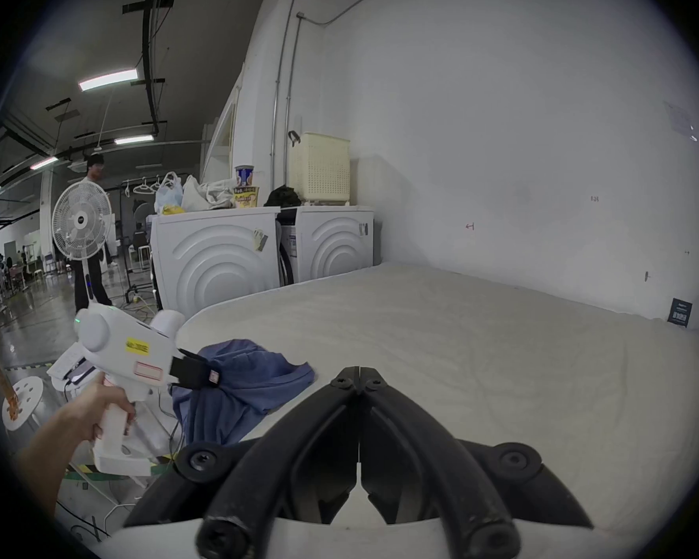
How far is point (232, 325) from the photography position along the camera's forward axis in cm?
58.0

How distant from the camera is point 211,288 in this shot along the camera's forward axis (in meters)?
0.83

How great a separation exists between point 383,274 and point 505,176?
783mm

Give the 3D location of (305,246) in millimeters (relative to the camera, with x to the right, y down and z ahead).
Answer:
(-217, -164, 1094)

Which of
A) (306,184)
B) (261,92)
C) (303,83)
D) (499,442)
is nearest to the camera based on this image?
(499,442)

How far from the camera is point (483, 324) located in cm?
53.6

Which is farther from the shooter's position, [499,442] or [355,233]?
[355,233]

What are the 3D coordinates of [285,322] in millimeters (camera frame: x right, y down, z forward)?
(-177, 121, 602)

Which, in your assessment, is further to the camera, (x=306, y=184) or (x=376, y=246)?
(x=376, y=246)

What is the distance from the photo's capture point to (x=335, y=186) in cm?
142.4

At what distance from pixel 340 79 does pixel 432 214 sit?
5.137ft

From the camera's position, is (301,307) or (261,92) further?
(261,92)

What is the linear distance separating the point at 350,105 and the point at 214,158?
3999 mm

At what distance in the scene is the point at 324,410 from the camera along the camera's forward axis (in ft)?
0.24

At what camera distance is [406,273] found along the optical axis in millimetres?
1050

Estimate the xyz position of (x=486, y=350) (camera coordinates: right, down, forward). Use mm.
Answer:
(301, 162, 422)

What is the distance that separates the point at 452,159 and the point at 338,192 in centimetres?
76.9

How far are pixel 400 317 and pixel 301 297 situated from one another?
0.36 meters

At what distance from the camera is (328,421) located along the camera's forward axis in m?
0.07

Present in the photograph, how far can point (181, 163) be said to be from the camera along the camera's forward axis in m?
4.80

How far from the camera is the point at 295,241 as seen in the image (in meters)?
1.06

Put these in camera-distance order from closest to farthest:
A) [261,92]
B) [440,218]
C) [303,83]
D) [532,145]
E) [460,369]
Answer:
[460,369] → [532,145] → [440,218] → [261,92] → [303,83]
